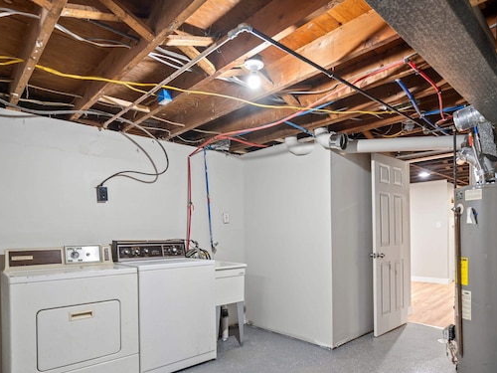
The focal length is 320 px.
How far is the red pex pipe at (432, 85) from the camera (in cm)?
189.9
